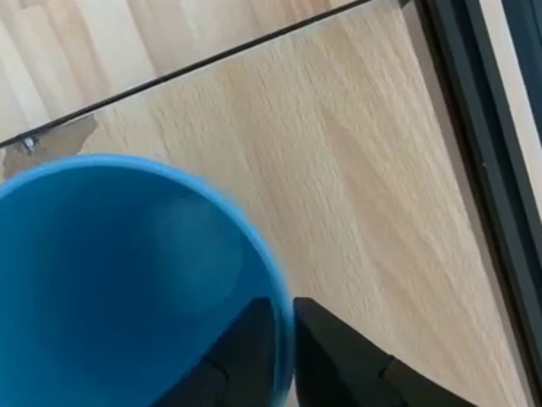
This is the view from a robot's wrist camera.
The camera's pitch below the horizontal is 84 degrees.
